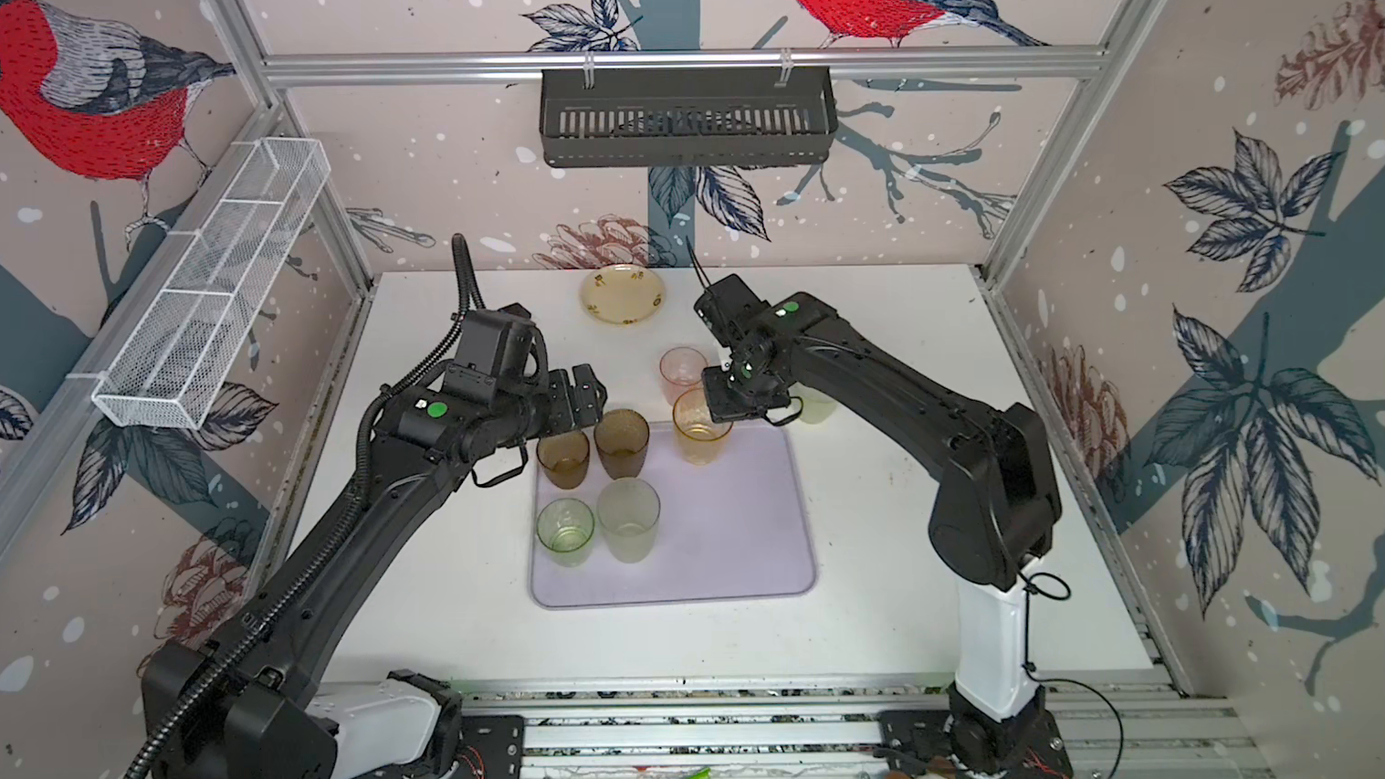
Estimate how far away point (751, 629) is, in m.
0.845
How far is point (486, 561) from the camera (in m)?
0.890
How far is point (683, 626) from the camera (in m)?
0.845
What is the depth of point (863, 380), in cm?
58.6
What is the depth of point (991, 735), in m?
0.646
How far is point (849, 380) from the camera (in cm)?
59.2
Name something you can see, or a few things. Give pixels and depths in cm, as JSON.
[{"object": "tall pale green cup", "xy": [629, 521], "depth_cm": 90.7}, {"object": "small green ribbed cup", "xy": [565, 527], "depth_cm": 90.5}]
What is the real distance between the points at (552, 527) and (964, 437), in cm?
56.3
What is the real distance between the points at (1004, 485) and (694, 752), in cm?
47.2
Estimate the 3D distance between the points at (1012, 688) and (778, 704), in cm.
28.3
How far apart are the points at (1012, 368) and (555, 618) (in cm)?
82.0
